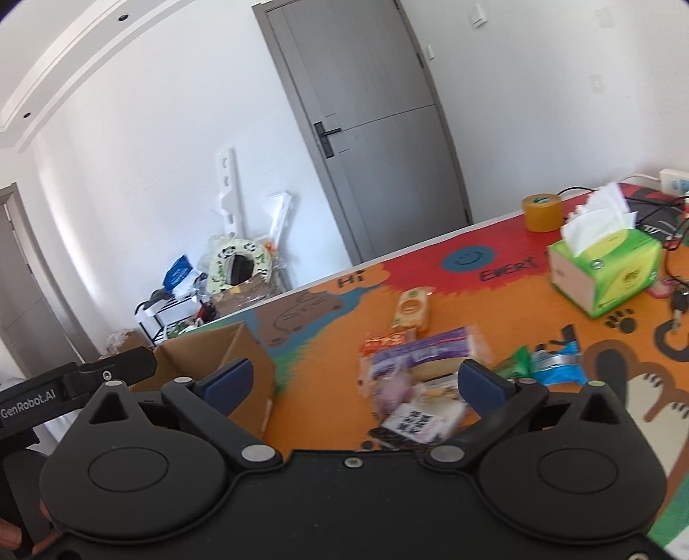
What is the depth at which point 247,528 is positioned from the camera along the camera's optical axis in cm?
3.7

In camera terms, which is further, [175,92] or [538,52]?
[175,92]

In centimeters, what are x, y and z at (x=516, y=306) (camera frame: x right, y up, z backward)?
(20.0, -2.6, -36.0)

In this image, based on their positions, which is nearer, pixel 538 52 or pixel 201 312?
pixel 538 52

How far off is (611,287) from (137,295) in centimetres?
266.6

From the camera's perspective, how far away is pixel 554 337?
29.2cm

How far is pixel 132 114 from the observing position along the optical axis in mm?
1538

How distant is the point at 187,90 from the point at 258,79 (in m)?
0.47

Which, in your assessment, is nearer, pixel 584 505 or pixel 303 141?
pixel 584 505

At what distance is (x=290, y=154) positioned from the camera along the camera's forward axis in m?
1.77

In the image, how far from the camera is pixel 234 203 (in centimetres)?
179.2

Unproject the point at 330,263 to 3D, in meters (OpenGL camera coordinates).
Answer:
(-0.152, 0.135, -2.074)

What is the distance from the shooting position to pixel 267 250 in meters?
1.70

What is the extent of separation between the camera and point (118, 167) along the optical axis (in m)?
1.67

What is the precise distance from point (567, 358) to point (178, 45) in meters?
2.35

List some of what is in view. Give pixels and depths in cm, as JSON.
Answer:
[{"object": "tape roll", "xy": [541, 211], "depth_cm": 47.9}, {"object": "green tissue box", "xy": [607, 267], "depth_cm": 25.7}, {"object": "orange-labelled pack", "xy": [412, 310], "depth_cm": 39.6}]

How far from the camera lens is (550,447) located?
5.2cm

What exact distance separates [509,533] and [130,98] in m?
2.46
